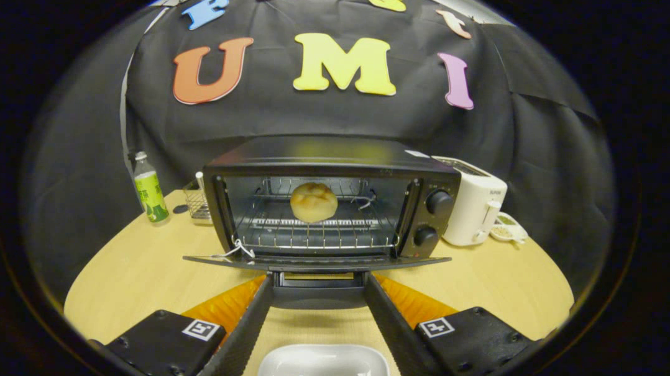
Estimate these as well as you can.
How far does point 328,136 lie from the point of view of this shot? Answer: 60.3 centimeters
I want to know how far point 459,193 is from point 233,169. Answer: 36.7 centimeters
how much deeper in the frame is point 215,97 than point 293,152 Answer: 25.7 centimeters
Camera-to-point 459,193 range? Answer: 32.9 centimeters
